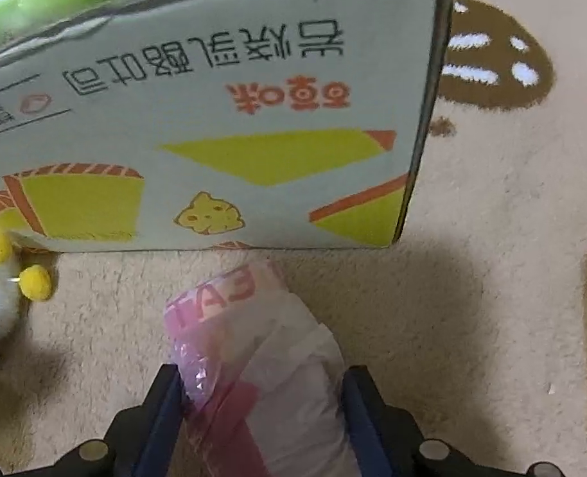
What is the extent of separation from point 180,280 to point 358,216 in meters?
0.074

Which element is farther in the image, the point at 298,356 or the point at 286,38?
the point at 298,356

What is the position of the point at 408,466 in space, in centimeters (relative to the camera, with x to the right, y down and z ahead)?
(2.5, 4.7, 7.1)

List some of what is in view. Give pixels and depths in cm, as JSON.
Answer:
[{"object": "pink plastic-wrapped soft roll", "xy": [291, 464], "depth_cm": 9.6}]

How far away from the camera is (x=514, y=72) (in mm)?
180

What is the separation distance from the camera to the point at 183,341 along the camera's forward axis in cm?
11.4

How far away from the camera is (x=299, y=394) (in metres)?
0.104

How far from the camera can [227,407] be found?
0.103 m

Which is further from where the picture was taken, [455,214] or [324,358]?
[455,214]

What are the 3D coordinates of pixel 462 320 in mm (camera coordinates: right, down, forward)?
(61, 28, 130)

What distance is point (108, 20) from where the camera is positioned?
0.057 metres

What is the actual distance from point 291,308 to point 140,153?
63 mm

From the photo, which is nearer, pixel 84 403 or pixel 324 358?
pixel 324 358

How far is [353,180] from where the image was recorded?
0.107 m

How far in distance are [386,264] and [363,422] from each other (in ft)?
0.219

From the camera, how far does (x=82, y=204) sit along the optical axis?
0.393 ft

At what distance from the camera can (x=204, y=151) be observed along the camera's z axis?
9.6 cm

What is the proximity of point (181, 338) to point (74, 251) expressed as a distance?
82 millimetres
